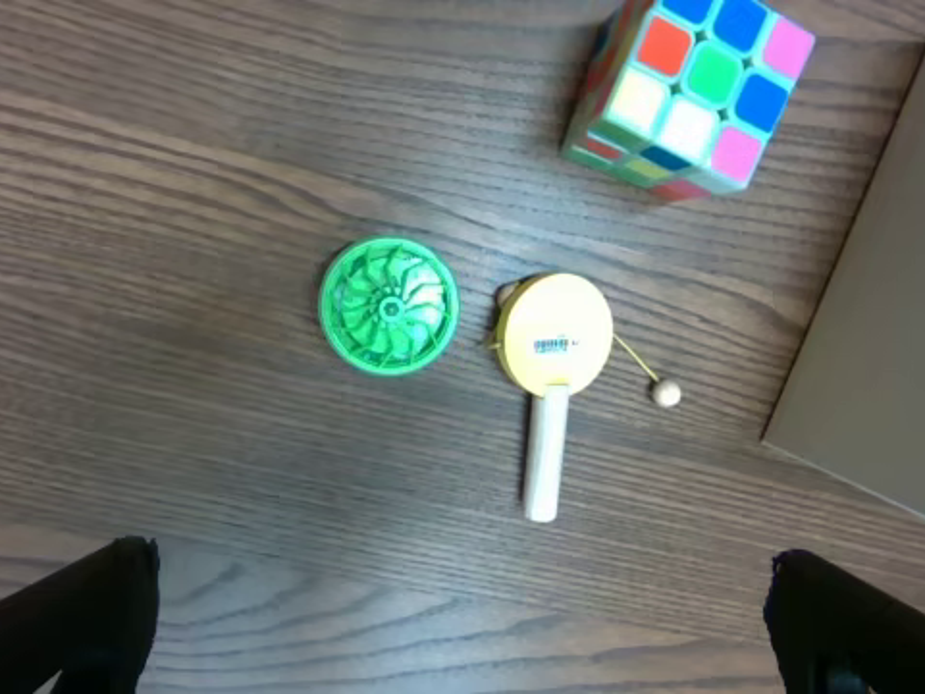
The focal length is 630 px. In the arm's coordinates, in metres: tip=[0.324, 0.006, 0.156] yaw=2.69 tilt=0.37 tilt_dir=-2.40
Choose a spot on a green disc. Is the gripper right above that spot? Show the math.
Green disc: at (390, 299)
Spot straight below the gripper: (407, 385)
Error right in the image ≈ -0.008 m
Error up in the image ≈ 0.036 m
Image right, in the arm's axes = (cos(yaw), sin(yaw)) = (cos(2.69), sin(2.69)) = (-0.900, 0.436)
Image up, in the arm's axes = (-sin(yaw), cos(yaw)) = (-0.436, -0.900)
Move = error right × image right + error up × image up = -0.008 × (-0.900, 0.436) + 0.036 × (-0.436, -0.900) = (-0.008, -0.036) m
New position = tip + move = (0.324, 0.006) + (-0.008, -0.036) = (0.316, -0.030) m
Distance to move = √((-0.008)² + (-0.036)²) = 0.037 m
Lined up (within 0.02 m)? 0.037 ≥ 0.02, so no
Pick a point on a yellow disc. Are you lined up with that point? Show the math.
Yellow disc: at (555, 324)
Spot straight below the gripper: (407, 385)
Error right in the image ≈ 0.057 m
Error up in the image ≈ 0.027 m
Image right, in the arm's axes = (cos(yaw), sin(yaw)) = (cos(2.69), sin(2.69)) = (-0.900, 0.436)
Image up, in the arm's axes = (-sin(yaw), cos(yaw)) = (-0.436, -0.900)
Move = error right × image right + error up × image up = 0.057 × (-0.900, 0.436) + 0.027 × (-0.436, -0.900) = (-0.063, 0.001) m
New position = tip + move = (0.324, 0.006) + (-0.063, 0.001) = (0.261, 0.007) m
Distance to move = √((-0.063)² + 0.001²) = 0.063 m
Lined up (within 0.02 m)? 0.063 ≥ 0.02, so no
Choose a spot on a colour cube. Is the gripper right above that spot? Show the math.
Colour cube: at (698, 64)
Spot straight below the gripper: (407, 385)
Error right in the image ≈ 0.091 m
Error up in the image ≈ 0.114 m
Image right, in the arm's axes = (cos(yaw), sin(yaw)) = (cos(2.69), sin(2.69)) = (-0.900, 0.436)
Image up, in the arm's axes = (-sin(yaw), cos(yaw)) = (-0.436, -0.900)
Move = error right × image right + error up × image up = 0.091 × (-0.900, 0.436) + 0.114 × (-0.436, -0.900) = (-0.132, -0.063) m
New position = tip + move = (0.324, 0.006) + (-0.132, -0.063) = (0.192, -0.057) m
Distance to move = √((-0.132)² + (-0.063)²) = 0.146 m
Lined up (within 0.02 m)? 0.146 ≥ 0.02, so no
